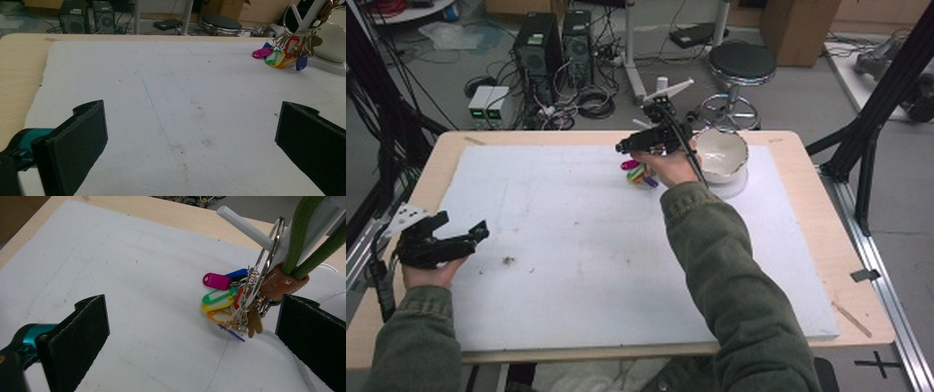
How far does the white mat @ (134, 297) lie from the point of view of this shot?
Options: 29 centimeters | 20 centimeters | 10 centimeters | 14 centimeters
29 centimeters
Depth-wise, which is further back, the spot at (67, 308) or the spot at (283, 357)?
Options: the spot at (283, 357) | the spot at (67, 308)
the spot at (67, 308)
Seen from the camera, which is farther off, the spot at (92, 304) or the spot at (10, 318)?
Options: the spot at (10, 318) | the spot at (92, 304)
the spot at (10, 318)
Is the spot at (247, 267) out past 40 centimeters from the camera?
Options: Yes | No
No
How far off is the white mat @ (134, 297) from the spot at (121, 290)?
Options: 5 centimeters | 3 centimeters
3 centimeters
